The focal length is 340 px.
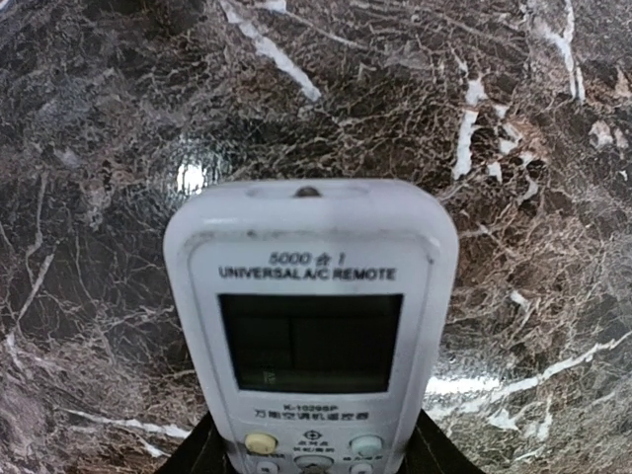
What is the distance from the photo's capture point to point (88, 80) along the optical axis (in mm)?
107

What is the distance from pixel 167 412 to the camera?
0.116m

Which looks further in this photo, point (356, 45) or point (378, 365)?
point (356, 45)

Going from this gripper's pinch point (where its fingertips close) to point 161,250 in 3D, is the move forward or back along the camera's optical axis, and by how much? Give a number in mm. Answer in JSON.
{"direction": "forward", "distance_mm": 19}

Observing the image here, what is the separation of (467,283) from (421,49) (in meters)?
0.085

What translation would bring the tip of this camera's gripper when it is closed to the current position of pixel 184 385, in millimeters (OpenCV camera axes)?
(-50, 2, 23)

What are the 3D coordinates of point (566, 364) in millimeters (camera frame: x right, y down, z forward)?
(114, 55, 111)

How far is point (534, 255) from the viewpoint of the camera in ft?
0.355

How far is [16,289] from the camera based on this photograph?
0.115 meters

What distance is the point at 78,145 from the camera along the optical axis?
0.357 ft

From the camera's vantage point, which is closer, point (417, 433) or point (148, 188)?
point (417, 433)

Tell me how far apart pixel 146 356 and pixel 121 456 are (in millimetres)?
63

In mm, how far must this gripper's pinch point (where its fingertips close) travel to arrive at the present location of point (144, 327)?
70

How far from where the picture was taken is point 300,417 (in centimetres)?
6.7

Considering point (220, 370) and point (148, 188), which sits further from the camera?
point (148, 188)

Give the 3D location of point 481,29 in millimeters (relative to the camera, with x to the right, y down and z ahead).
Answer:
(67, -81, 102)

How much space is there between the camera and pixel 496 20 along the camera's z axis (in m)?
0.101

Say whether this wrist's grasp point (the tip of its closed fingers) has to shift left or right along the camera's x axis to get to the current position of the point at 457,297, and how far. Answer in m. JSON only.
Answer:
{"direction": "right", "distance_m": 0.050}

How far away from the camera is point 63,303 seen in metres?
0.114

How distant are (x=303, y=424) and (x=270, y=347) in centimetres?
2.4

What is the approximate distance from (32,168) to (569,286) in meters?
0.231

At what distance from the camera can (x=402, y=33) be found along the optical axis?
10.3 cm

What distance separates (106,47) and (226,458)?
0.500ft

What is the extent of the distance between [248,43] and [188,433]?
0.495ft

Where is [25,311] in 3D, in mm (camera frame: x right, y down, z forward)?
(-130, 34, 115)
